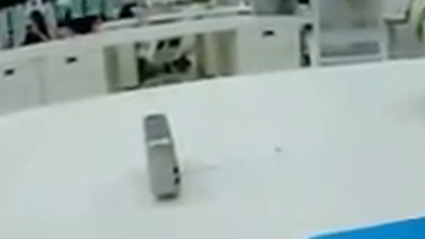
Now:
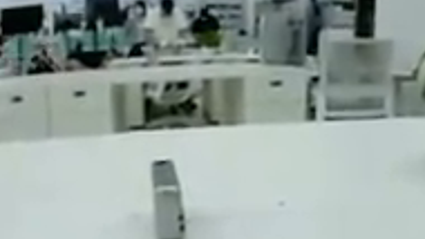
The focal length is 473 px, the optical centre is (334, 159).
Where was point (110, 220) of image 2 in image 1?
[105, 179]
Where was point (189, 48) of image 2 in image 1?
[179, 5]
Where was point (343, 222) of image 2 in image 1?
[340, 165]
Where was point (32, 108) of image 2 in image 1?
[24, 79]
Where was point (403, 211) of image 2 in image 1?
[401, 151]
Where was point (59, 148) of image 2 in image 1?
[52, 114]
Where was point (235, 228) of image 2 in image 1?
[231, 178]
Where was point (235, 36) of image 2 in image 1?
out of view
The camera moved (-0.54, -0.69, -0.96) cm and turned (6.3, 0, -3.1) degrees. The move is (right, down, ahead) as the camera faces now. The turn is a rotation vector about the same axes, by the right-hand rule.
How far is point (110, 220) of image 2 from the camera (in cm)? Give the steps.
Match in image 1: (105, 179)
Lens distortion: too large to triangulate
Depth ≈ 55.4 cm
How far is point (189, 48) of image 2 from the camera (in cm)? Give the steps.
Match in image 1: (179, 5)
Lens distortion: too large to triangulate
Depth ≈ 507.4 cm
